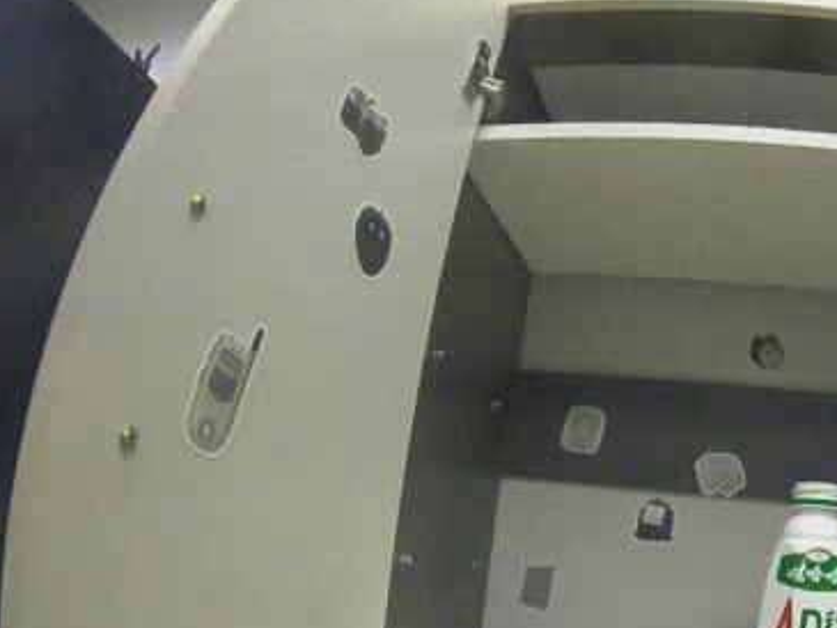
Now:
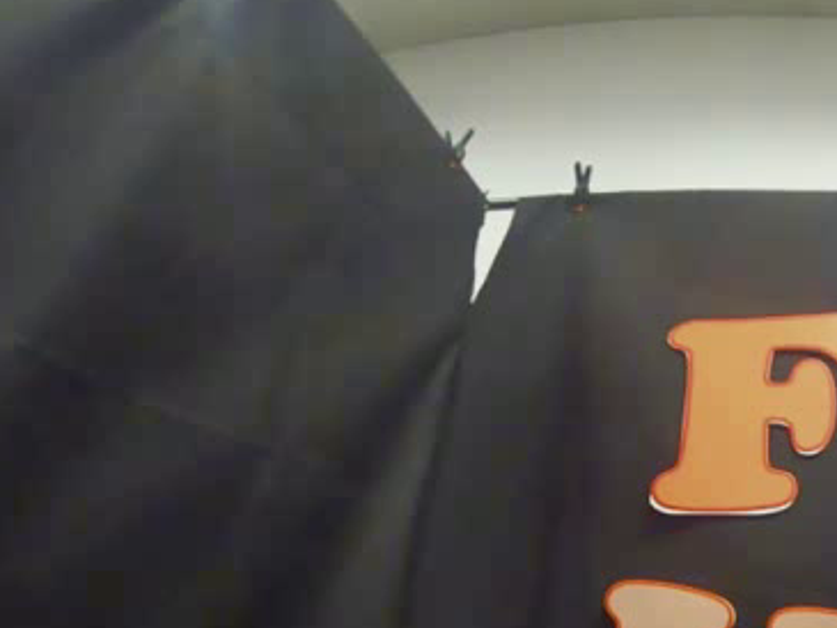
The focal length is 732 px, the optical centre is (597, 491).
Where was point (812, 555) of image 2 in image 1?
hidden
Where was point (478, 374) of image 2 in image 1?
hidden
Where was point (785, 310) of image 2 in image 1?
hidden
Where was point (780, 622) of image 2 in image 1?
hidden
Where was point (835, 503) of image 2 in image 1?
hidden
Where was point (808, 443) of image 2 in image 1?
hidden
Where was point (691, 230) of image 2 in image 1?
hidden
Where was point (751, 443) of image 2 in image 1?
hidden
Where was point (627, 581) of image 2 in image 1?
hidden
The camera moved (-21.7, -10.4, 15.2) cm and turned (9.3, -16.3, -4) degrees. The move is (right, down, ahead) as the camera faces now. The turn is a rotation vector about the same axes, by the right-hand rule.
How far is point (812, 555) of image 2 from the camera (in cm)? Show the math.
Same point in image 1: hidden, so can't triangulate
Estimated depth ≈ 78.3 cm
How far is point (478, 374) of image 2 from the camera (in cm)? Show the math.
Same point in image 1: hidden, so can't triangulate
Estimated depth ≈ 97.3 cm
